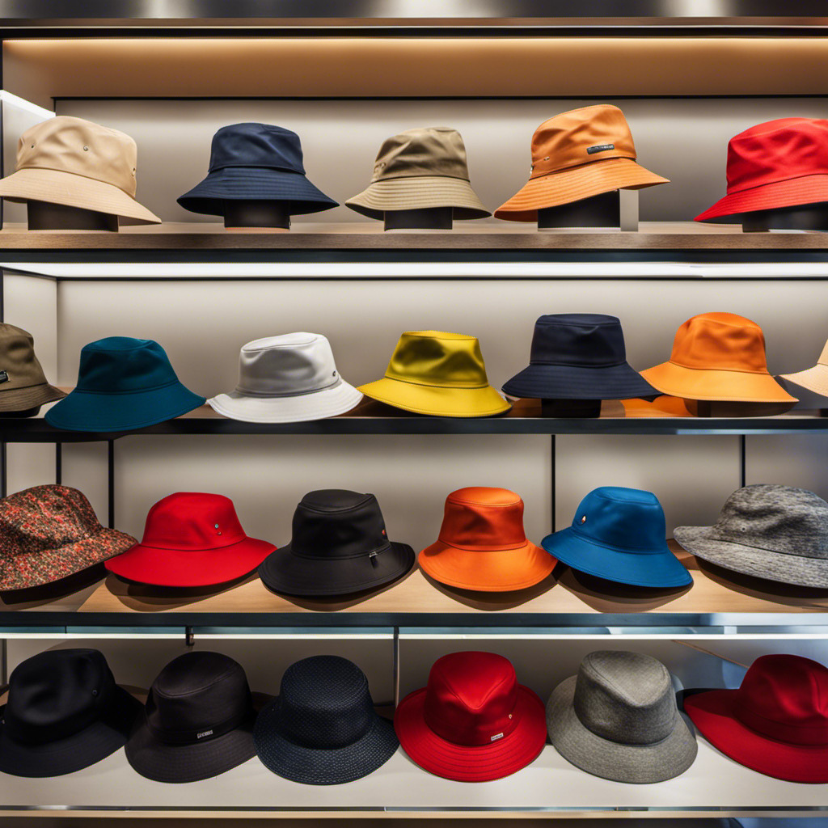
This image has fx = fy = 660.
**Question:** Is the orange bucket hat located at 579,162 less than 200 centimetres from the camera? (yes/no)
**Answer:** Yes.

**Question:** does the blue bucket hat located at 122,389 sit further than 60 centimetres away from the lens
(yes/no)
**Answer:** Yes.

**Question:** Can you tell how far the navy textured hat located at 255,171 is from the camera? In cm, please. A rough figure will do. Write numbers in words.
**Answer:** One hundred twenty-four centimetres.

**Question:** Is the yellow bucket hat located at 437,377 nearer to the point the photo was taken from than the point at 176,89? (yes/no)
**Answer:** Yes.

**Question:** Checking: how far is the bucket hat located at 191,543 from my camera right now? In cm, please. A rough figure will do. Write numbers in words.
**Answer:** One hundred thirty-six centimetres.

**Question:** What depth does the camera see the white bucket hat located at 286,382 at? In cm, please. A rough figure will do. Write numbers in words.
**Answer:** One hundred twenty-nine centimetres.

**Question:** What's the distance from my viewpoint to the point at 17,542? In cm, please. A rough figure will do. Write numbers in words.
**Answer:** One hundred twenty-nine centimetres.

